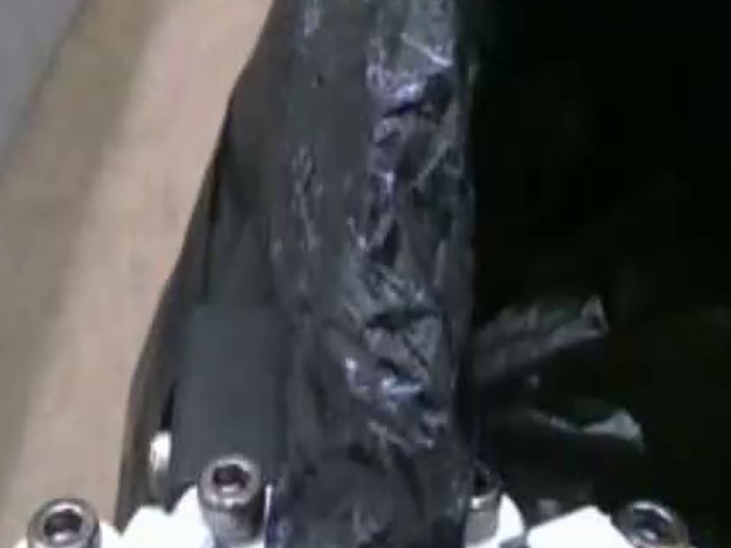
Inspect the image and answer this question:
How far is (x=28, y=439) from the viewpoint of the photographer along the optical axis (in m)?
0.53

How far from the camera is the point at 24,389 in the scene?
0.55 m

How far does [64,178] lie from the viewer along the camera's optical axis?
24.39 inches

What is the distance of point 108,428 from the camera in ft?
1.73

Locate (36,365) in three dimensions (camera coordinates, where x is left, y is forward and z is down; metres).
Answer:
(0.226, 0.552, 0.048)

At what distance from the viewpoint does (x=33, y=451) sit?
0.53 meters

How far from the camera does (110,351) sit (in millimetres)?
554

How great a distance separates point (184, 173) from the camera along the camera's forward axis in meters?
0.61

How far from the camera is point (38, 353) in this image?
0.56 m

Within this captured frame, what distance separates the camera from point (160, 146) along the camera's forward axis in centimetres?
62.6
